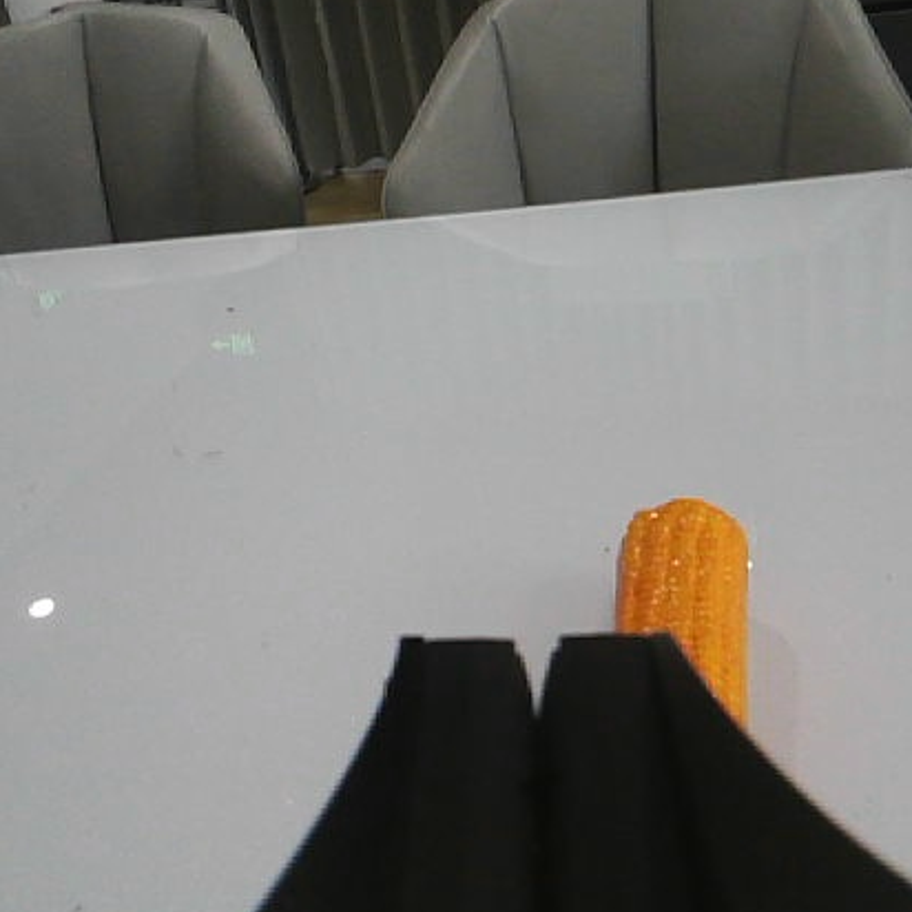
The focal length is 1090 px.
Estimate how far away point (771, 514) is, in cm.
45.6
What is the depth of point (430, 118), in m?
1.00
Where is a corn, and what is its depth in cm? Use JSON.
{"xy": [685, 594], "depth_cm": 34.9}
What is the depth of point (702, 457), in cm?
50.3
